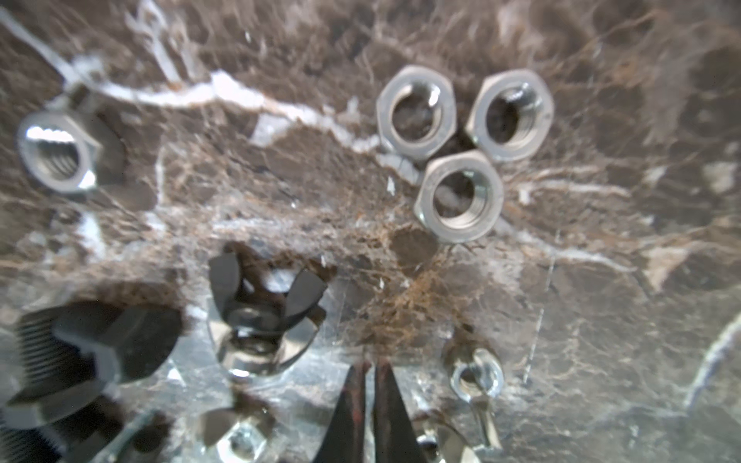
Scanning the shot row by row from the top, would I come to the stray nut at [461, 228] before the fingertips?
Yes.
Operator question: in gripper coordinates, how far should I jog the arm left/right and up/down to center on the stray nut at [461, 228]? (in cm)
You'd move 2.6 centimetres right and 5.4 centimetres up.
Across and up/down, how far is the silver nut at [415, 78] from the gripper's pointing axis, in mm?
Move 11 millimetres right and 90 millimetres up.
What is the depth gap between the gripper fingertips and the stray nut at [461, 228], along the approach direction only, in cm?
0.6 centimetres more.
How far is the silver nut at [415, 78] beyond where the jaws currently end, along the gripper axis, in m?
0.014 metres more.
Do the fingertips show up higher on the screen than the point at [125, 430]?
Yes.
